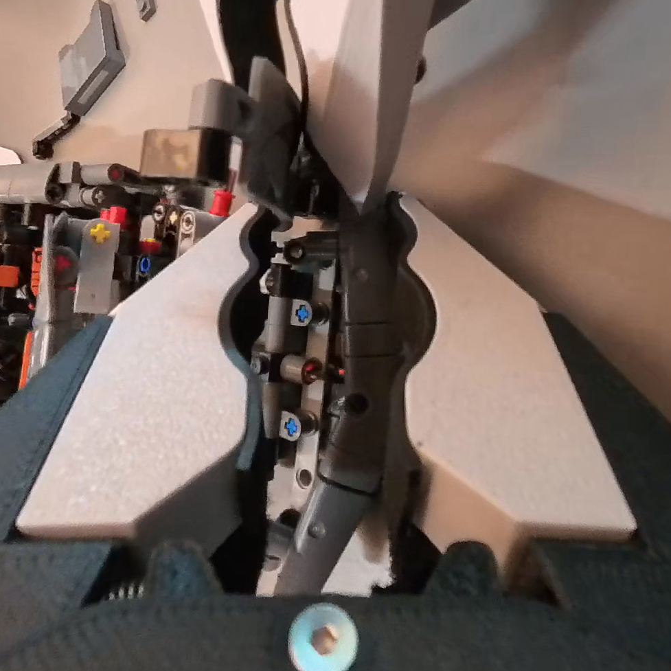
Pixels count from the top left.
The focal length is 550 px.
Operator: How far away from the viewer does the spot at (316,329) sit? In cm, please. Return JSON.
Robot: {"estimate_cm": 15.1}
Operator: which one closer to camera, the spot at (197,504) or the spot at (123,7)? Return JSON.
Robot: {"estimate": "spot at (197,504)"}
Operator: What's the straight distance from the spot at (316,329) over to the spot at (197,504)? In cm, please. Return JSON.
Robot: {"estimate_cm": 8.5}
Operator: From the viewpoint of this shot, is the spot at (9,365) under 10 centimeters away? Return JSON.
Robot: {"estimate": false}
